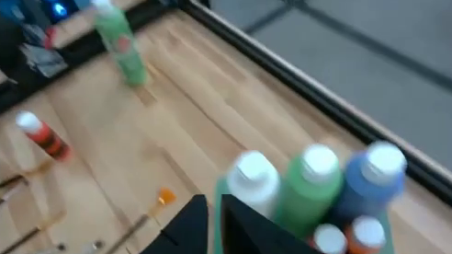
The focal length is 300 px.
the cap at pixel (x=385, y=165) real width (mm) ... 34
